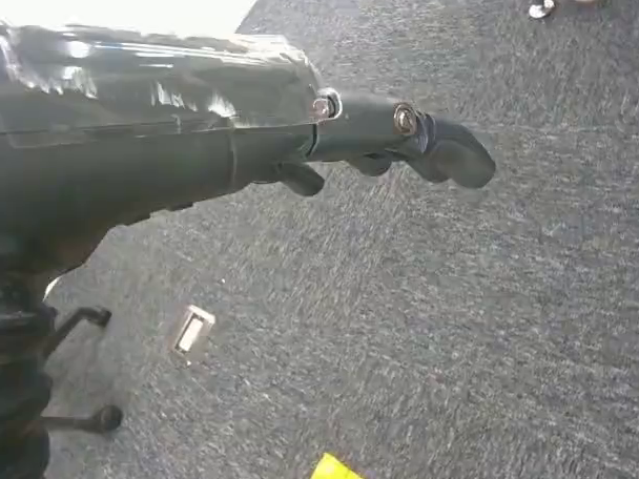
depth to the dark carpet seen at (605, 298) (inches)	22
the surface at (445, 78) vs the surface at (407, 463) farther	surface at (445, 78)
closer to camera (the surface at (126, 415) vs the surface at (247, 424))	surface at (247, 424)
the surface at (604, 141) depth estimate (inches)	26
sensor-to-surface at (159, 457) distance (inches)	37
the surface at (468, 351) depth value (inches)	25
